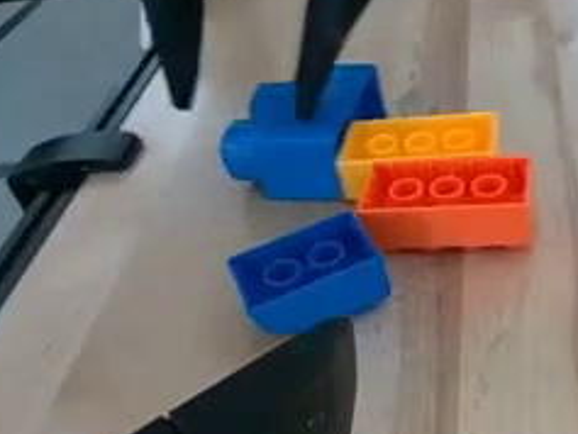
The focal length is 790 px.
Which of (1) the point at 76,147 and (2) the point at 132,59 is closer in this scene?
(1) the point at 76,147

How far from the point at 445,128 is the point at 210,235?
0.11m

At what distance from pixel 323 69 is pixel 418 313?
0.356ft

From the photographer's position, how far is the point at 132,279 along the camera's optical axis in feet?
1.11

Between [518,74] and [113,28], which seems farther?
[113,28]

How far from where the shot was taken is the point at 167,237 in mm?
354

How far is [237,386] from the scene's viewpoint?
0.09 metres

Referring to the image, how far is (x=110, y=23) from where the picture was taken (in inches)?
22.73

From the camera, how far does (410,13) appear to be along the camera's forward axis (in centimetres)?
47.6

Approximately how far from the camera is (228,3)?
553 mm

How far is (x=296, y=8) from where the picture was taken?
20.50 inches

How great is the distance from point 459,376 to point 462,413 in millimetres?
15

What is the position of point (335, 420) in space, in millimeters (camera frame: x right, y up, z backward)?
(6, -24, -95)

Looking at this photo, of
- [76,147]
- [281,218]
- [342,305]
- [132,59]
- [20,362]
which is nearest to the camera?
[342,305]

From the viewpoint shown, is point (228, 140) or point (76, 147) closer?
point (228, 140)

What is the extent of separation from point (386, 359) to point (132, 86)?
27.4 centimetres

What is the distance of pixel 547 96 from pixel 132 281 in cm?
20.5

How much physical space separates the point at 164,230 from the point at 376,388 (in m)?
0.14

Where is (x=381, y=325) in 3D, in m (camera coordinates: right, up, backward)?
(0.033, -0.038, -0.278)

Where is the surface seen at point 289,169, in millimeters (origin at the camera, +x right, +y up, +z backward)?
(1, 20, -339)

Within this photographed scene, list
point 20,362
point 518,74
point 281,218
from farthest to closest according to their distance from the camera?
point 518,74 > point 281,218 > point 20,362

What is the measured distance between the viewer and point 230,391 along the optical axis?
0.08 metres

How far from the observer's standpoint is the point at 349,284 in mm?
272
